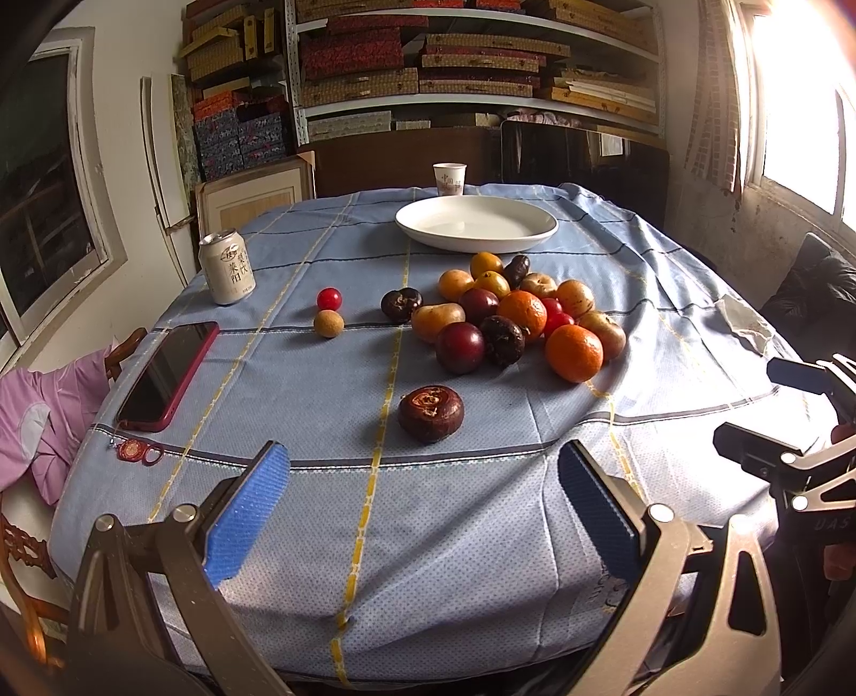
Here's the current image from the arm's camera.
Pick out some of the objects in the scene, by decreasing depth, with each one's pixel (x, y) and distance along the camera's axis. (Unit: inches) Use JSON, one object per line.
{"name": "picture frame", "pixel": [232, 201], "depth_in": 50.4}
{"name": "paper cup", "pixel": [450, 177], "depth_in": 25.0}
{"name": "white oval plate", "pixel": [463, 224], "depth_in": 21.1}
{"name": "small yellow brown fruit", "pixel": [482, 262], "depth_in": 13.9}
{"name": "beige drink can", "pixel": [224, 261], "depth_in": 13.5}
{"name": "red cherry", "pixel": [328, 298], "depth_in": 13.2}
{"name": "small yellow brown fruit", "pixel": [452, 284], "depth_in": 13.2}
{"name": "small yellow brown fruit", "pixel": [493, 281], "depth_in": 12.5}
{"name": "small yellow brown fruit", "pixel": [542, 285], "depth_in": 12.5}
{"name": "small yellow brown fruit", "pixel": [328, 324], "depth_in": 11.8}
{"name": "red cherry", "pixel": [553, 307], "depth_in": 11.4}
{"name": "small yellow brown fruit", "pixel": [576, 299], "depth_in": 11.4}
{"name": "small yellow brown fruit", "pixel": [427, 321], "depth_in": 10.8}
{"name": "red cherry", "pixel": [554, 321], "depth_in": 10.7}
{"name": "orange fruit", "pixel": [522, 308], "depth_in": 10.5}
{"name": "small yellow brown fruit", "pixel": [612, 337], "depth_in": 9.7}
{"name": "smartphone with red case", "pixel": [151, 405], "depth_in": 9.1}
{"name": "orange fruit", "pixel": [573, 352], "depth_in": 8.8}

